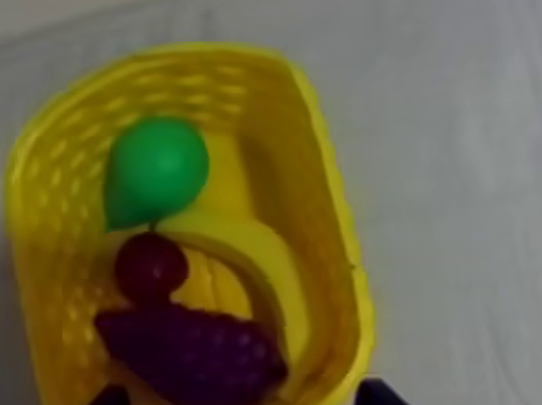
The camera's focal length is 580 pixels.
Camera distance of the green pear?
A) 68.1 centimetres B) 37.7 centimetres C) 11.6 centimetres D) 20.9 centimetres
B)

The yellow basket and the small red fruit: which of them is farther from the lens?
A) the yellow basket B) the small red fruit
B)

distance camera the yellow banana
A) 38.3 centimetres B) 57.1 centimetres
A)

